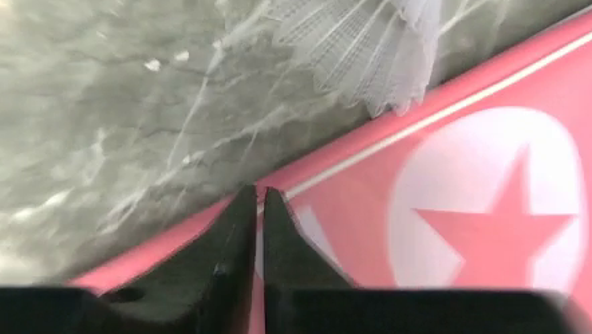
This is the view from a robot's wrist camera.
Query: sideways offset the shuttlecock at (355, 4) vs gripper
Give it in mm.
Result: 35 right
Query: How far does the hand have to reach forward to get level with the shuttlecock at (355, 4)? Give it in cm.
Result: 8.8
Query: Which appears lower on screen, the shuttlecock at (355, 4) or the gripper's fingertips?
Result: the gripper's fingertips
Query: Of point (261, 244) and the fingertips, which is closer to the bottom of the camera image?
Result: point (261, 244)
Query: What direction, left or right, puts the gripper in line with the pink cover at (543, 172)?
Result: right
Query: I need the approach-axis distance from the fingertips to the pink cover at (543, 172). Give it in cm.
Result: 3.8
